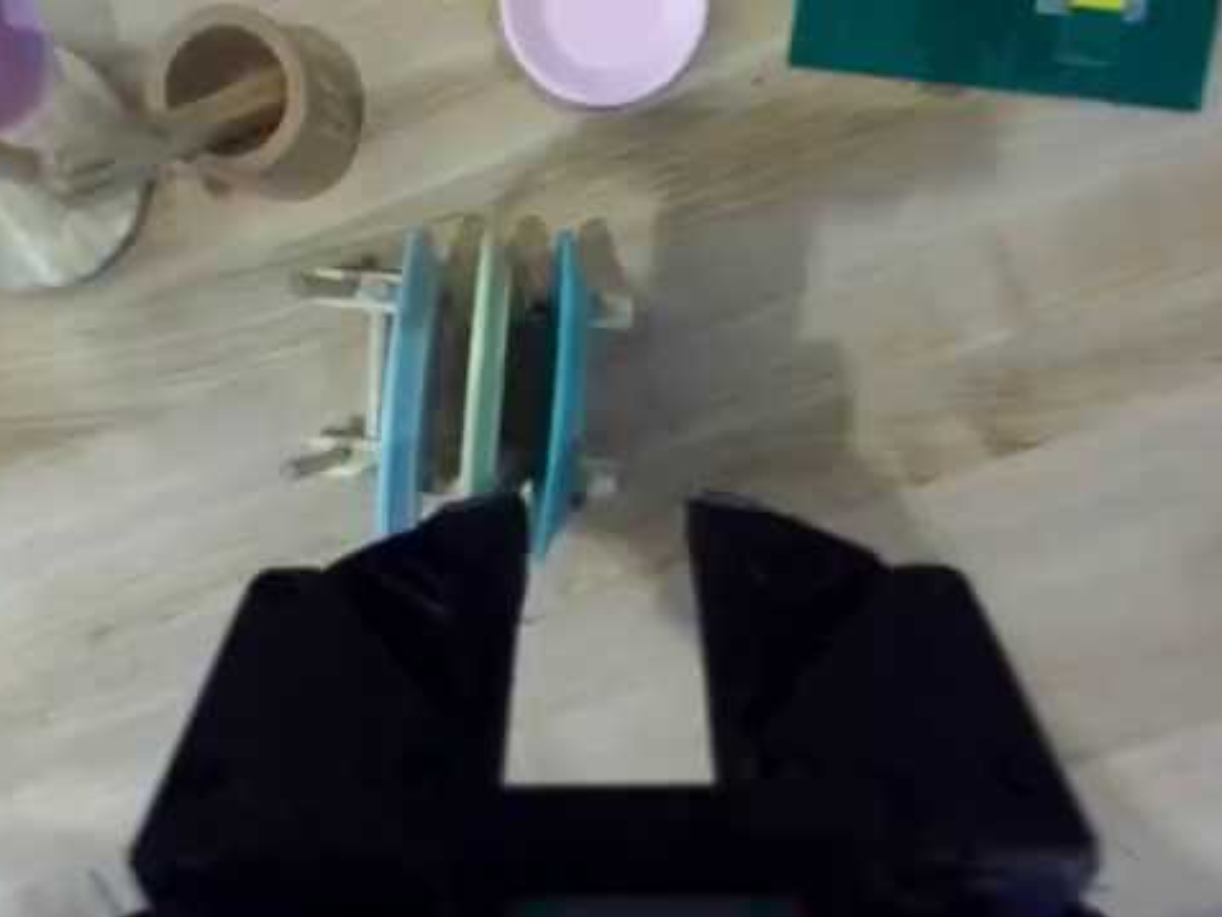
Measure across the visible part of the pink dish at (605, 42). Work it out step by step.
True span ≈ 7.0 cm
Opposite edges: (513, 55), (695, 55)
Apparent span = 695 − 513 = 182 px
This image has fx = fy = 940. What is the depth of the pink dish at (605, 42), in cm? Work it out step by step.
Distance = focal length × true span ÷ apparent span = 940 × 7.0 ÷ 182 = 36.2 cm
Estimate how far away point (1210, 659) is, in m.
0.389
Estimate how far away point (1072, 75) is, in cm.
36.5
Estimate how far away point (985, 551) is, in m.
0.389
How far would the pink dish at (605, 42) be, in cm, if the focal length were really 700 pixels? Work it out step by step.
Distance = focal length × true span ÷ apparent span = 700 × 7.0 ÷ 182 = 26.9 cm
